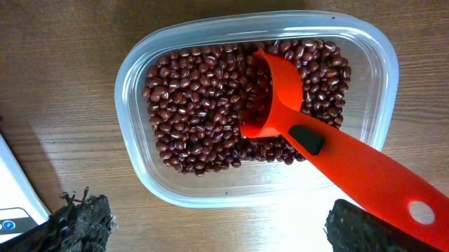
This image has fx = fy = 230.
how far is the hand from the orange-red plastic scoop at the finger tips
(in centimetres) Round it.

6

